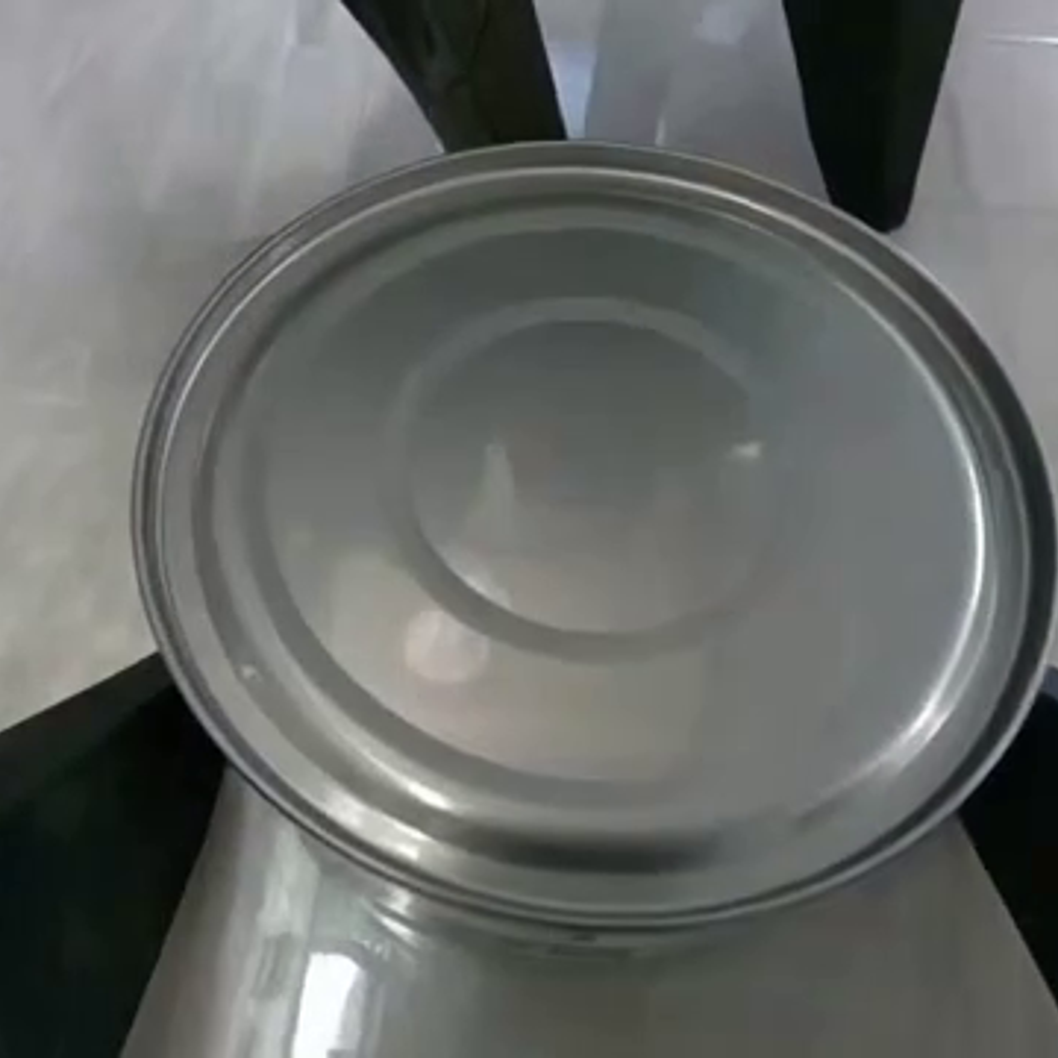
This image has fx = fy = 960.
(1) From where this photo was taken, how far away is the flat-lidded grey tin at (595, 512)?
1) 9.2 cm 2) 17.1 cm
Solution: 1) 9.2 cm
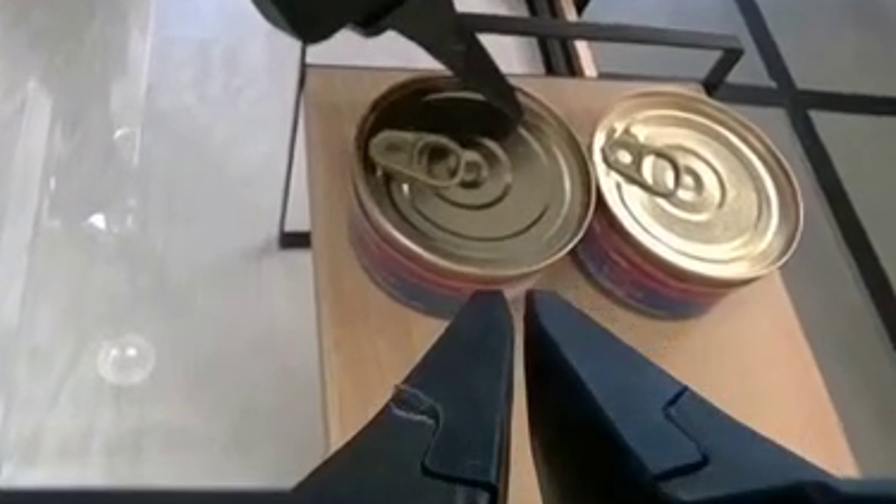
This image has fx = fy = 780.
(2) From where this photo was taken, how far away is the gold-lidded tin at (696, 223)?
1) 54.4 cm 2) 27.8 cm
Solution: 2) 27.8 cm
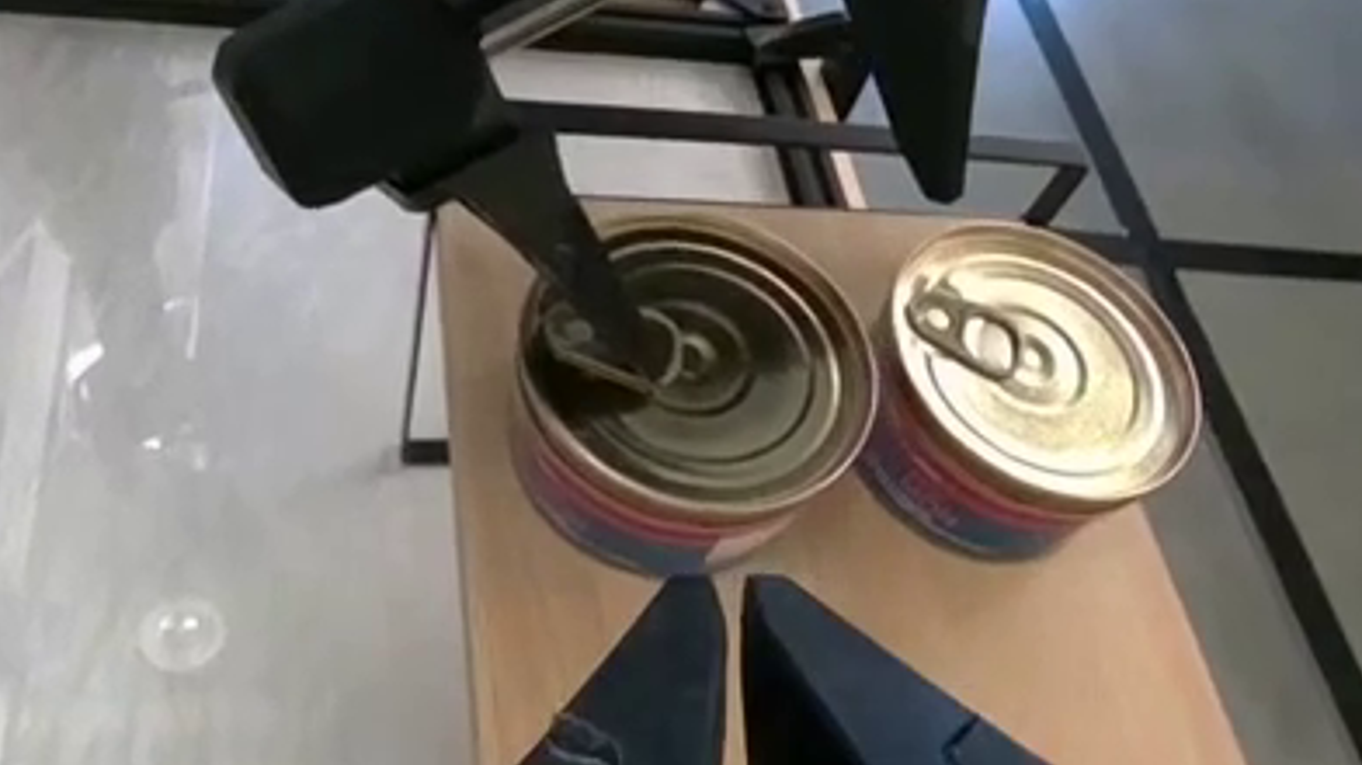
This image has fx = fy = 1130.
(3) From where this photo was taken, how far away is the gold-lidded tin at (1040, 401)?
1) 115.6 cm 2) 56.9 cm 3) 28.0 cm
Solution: 3) 28.0 cm
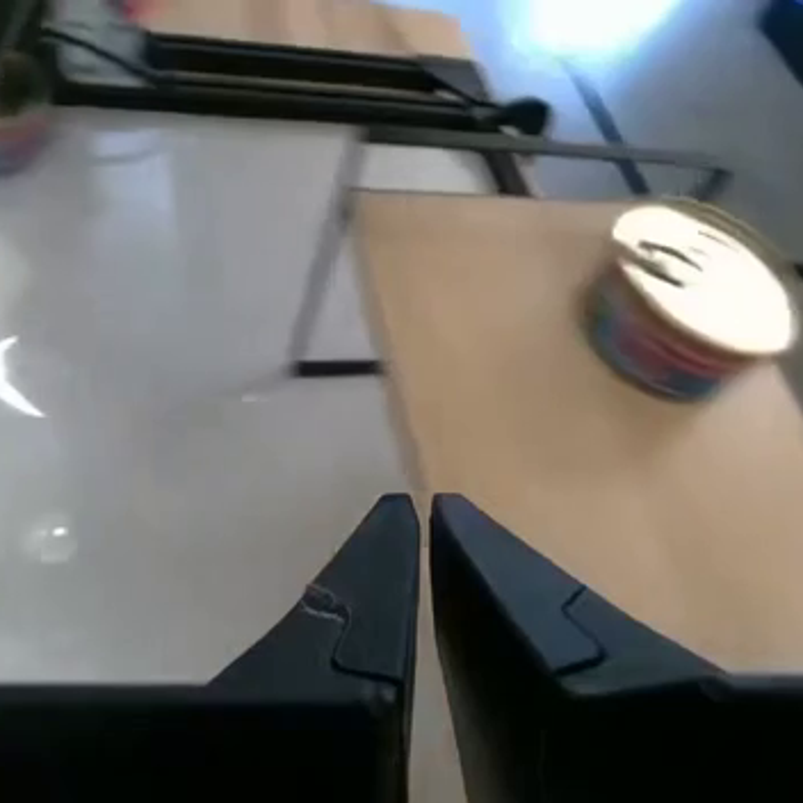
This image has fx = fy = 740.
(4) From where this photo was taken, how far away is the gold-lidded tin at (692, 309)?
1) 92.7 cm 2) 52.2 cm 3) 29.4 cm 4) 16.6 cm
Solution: 3) 29.4 cm
